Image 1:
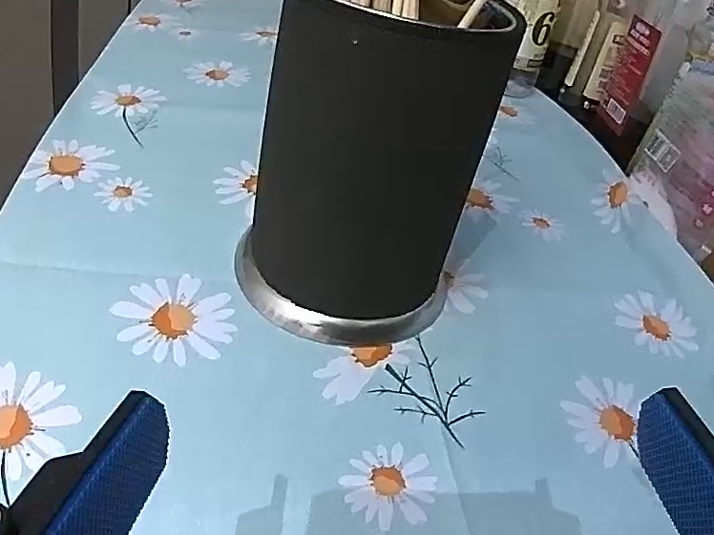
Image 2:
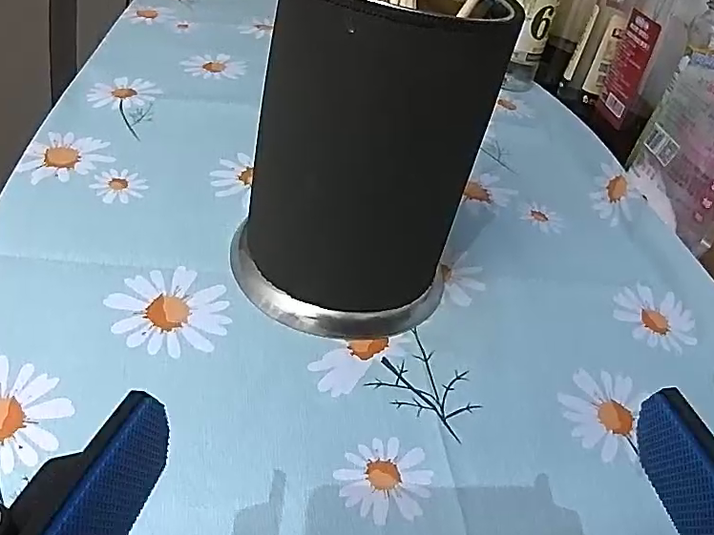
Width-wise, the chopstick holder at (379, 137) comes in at 3.9 inches.
